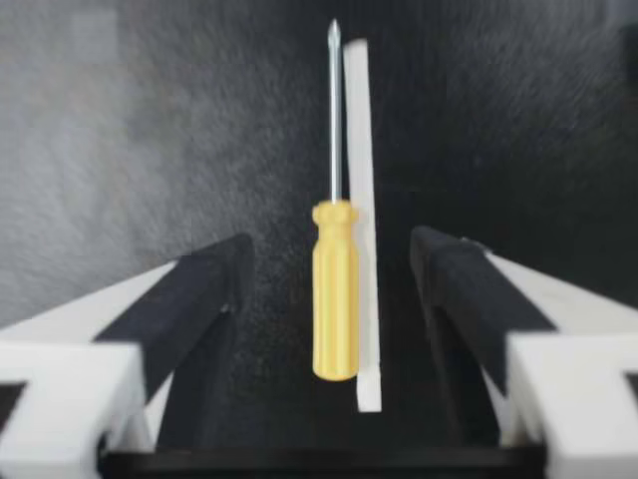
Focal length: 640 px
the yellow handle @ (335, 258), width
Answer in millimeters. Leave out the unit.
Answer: 17
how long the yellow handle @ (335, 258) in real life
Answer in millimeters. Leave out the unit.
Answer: 68
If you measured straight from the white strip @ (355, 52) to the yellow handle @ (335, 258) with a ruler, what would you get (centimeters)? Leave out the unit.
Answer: 8
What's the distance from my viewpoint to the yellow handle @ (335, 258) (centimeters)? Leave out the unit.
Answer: 24
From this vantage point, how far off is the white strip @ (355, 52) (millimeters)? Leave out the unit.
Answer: 254
